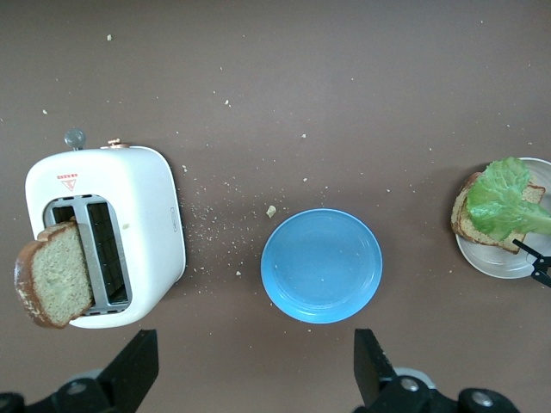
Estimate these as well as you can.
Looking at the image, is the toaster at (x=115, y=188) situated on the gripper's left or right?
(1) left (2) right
1
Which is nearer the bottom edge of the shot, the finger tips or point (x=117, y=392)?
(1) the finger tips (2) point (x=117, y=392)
2
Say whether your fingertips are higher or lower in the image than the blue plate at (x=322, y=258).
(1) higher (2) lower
2
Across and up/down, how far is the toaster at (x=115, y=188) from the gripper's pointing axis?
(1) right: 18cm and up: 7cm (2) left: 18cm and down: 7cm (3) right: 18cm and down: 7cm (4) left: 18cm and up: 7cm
4
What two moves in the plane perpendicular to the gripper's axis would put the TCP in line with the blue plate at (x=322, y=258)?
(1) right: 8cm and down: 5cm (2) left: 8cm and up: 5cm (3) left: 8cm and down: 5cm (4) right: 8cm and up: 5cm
1
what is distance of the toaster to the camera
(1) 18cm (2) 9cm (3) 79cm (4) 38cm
4
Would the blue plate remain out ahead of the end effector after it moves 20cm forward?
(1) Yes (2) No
1
